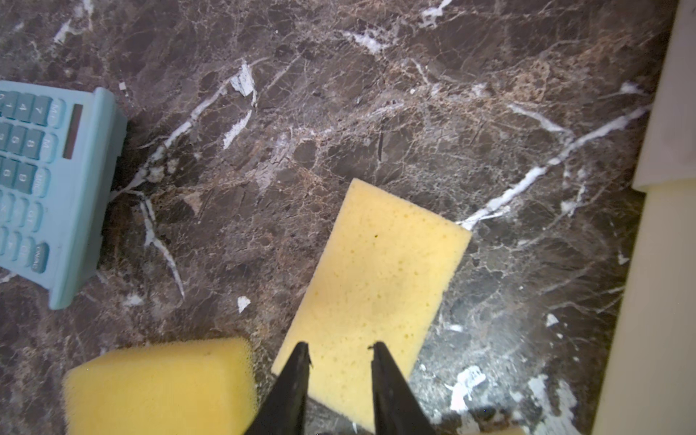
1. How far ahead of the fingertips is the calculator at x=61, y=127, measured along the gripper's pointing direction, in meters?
It's 0.103 m.
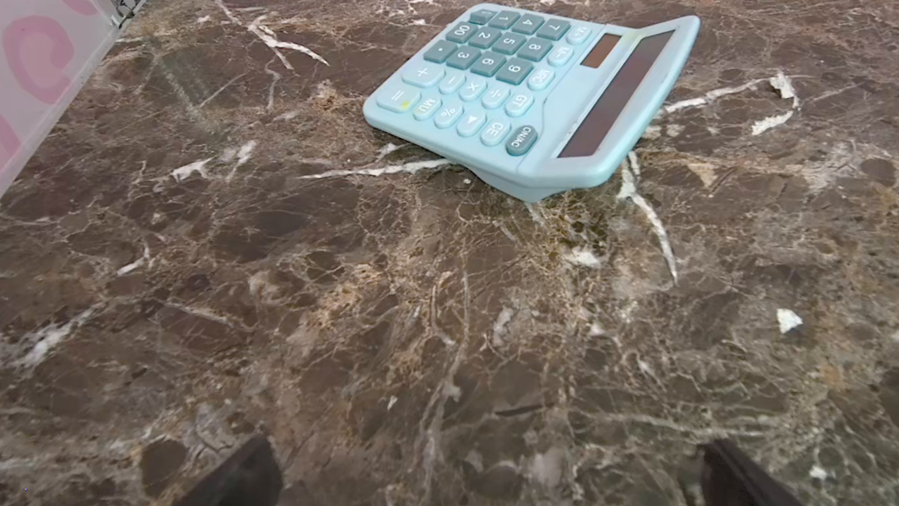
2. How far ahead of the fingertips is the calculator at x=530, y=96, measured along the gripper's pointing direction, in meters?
It's 0.155 m.
